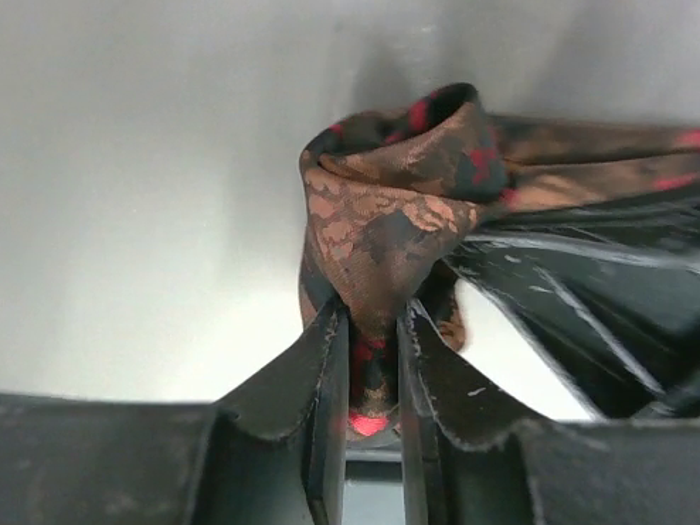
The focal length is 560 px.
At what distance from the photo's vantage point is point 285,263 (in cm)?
20.6

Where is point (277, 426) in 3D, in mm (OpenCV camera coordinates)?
(-9, 20, 68)

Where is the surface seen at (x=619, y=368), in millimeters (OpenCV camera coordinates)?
(79, 31, 160)

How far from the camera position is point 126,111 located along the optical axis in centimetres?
16.5

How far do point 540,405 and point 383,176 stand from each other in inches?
8.09

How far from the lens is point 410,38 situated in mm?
171

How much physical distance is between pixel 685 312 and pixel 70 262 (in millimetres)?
187

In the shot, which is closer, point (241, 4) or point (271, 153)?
point (241, 4)

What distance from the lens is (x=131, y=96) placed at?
0.16m

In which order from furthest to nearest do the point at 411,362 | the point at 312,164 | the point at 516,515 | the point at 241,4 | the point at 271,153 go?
the point at 271,153
the point at 241,4
the point at 312,164
the point at 411,362
the point at 516,515

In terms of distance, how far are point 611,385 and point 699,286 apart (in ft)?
0.14

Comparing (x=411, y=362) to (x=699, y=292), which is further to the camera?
(x=699, y=292)

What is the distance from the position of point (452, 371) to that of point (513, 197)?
113 millimetres

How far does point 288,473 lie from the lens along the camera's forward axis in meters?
0.05

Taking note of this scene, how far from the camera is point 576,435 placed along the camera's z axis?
33 mm

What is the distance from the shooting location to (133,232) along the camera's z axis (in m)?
0.19

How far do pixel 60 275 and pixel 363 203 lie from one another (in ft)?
0.41

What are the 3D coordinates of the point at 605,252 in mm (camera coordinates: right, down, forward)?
(67, -3, 142)

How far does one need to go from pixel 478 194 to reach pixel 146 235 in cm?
11.1

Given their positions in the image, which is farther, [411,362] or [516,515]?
[411,362]

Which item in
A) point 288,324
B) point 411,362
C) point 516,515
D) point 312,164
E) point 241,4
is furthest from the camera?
point 288,324

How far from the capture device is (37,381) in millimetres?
211

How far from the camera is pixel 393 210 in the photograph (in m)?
0.12
